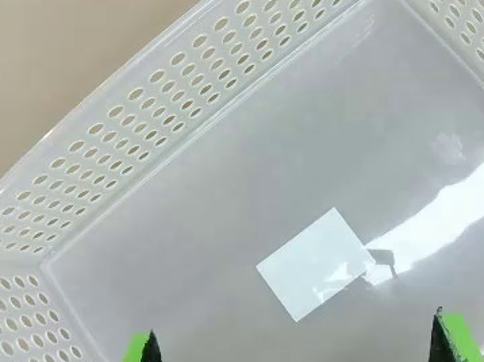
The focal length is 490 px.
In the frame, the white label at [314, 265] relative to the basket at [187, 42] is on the right.
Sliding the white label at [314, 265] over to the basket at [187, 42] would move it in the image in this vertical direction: up.
